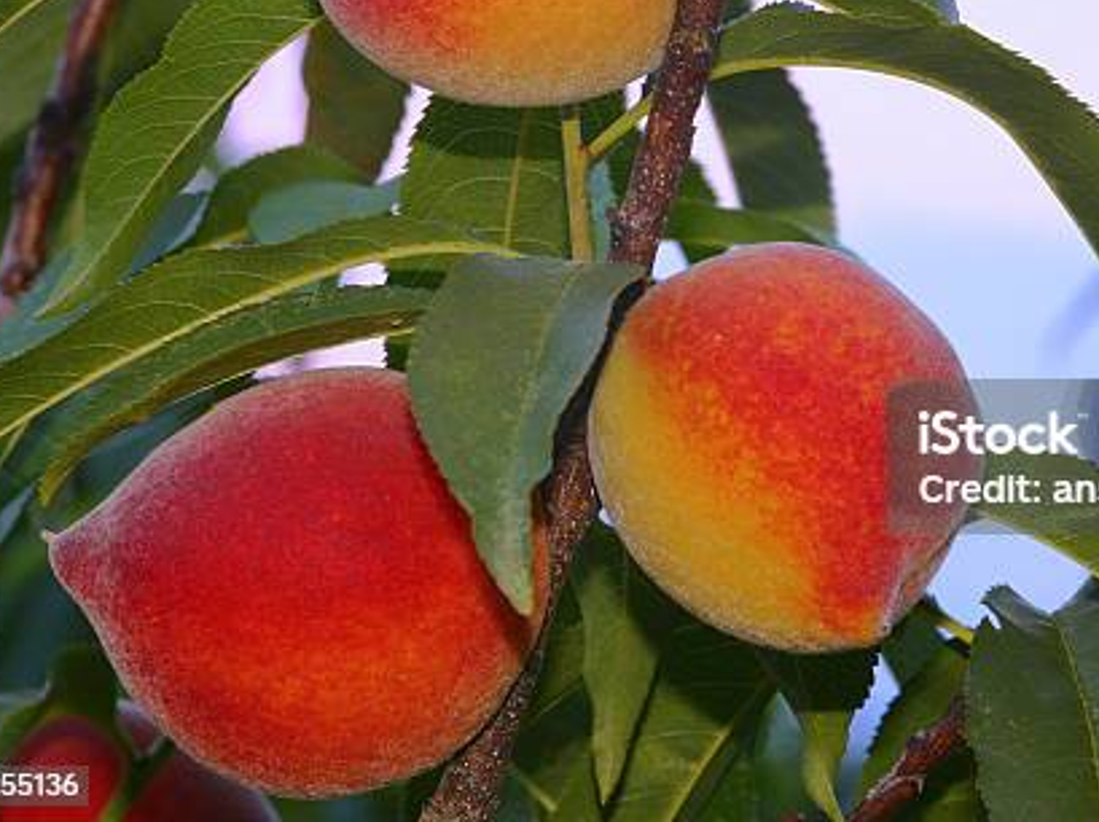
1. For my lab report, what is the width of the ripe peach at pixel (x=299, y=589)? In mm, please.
71
